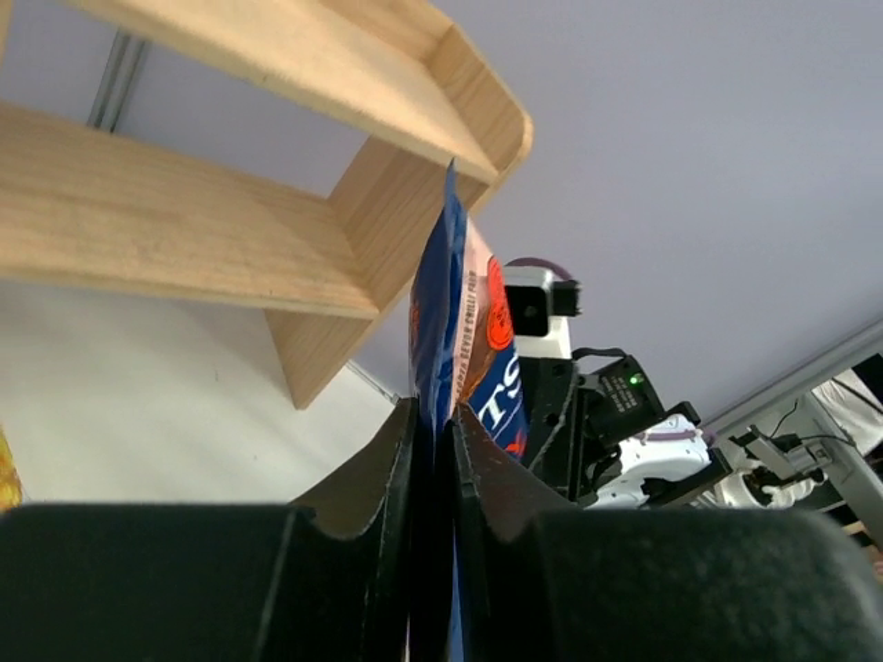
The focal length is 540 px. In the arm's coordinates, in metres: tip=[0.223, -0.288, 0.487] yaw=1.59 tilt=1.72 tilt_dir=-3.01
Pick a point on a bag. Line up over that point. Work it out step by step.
Bag: at (443, 311)
Going straight down, the gripper lands: below the image
Gap right in the image ≈ -0.017 m
Gap up in the image ≈ 0.001 m
Image right, in the arm's axes = (cos(yaw), sin(yaw)) = (cos(1.59), sin(1.59)) = (-0.019, 1.000)
Image up, in the arm's axes = (-sin(yaw), cos(yaw)) = (-1.000, -0.019)
Move = gap right · image right + gap up · image up = -0.017 · (-0.019, 1.000) + 0.001 · (-1.000, -0.019) = (-0.001, -0.017) m
Goal = tip + move = (0.223, -0.288) + (-0.001, -0.017) = (0.222, -0.305) m
Length of the move = √((-0.001)² + (-0.017)²) = 0.017 m
Already lined up (within 0.02 m)? 0.017 < 0.02, so yes
